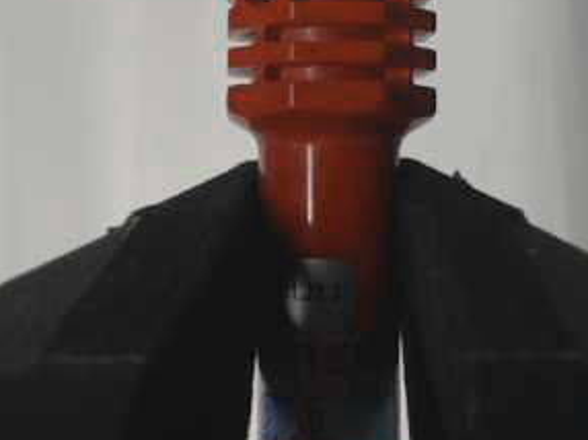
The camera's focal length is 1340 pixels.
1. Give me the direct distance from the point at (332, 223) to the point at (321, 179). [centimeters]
Around 0.5 cm.
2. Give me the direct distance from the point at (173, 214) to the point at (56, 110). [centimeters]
Around 11.8 cm.
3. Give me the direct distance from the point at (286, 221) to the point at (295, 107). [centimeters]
Around 1.3 cm.
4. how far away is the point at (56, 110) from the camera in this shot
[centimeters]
Around 23.7 cm.
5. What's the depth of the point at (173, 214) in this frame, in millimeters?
Around 124 mm.
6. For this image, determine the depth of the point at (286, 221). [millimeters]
Around 149 mm.
